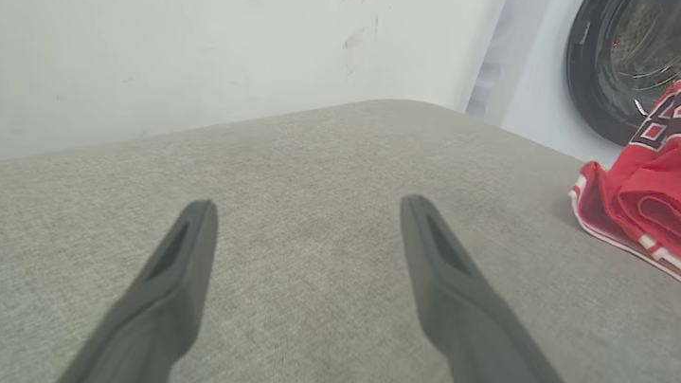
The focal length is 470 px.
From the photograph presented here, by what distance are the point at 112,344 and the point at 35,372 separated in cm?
10.4

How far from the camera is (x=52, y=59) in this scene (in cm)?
42.6

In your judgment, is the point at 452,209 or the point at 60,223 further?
the point at 452,209

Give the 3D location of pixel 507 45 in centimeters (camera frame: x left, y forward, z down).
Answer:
(-36.6, 101.3, -32.0)

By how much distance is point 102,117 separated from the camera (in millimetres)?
488

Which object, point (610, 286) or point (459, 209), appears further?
point (459, 209)

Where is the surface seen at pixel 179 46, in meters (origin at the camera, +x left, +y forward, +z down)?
(0.182, 0.519, -0.165)

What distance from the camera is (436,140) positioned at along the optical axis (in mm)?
438

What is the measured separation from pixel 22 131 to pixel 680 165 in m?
0.562

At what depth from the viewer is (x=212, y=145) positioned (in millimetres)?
332

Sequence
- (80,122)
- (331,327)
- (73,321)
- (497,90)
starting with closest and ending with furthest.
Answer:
1. (73,321)
2. (331,327)
3. (80,122)
4. (497,90)

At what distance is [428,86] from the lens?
0.959 m

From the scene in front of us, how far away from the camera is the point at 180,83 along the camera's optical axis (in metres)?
0.542

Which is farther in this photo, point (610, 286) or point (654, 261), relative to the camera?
point (654, 261)

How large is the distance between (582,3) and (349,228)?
0.904m

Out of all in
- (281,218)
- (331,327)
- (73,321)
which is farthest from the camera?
(281,218)

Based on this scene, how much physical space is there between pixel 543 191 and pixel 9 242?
357 millimetres

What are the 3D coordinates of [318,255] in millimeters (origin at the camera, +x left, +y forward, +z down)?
(11, 230, 31)

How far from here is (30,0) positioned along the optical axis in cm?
39.2

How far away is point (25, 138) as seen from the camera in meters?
0.436

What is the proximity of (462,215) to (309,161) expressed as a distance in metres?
0.113

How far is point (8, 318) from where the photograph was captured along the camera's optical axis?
0.160 metres
